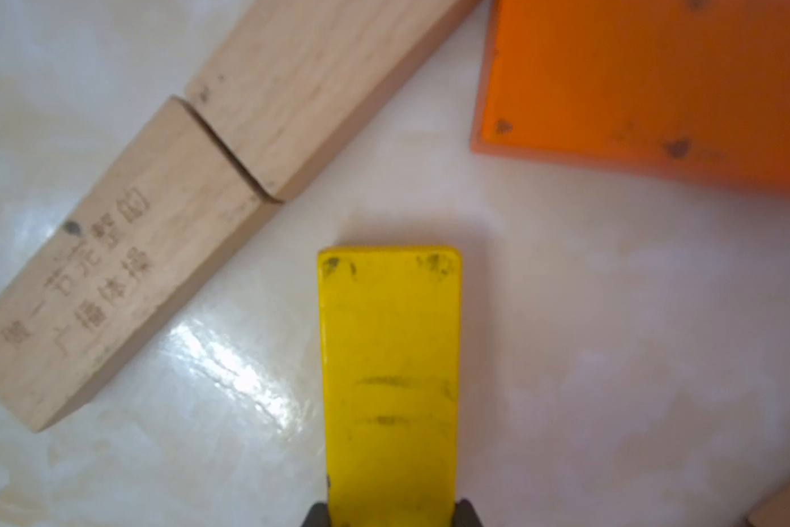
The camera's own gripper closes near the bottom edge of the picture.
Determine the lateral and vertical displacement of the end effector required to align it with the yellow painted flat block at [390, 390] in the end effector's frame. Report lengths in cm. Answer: 0.1 cm right; 3.7 cm up
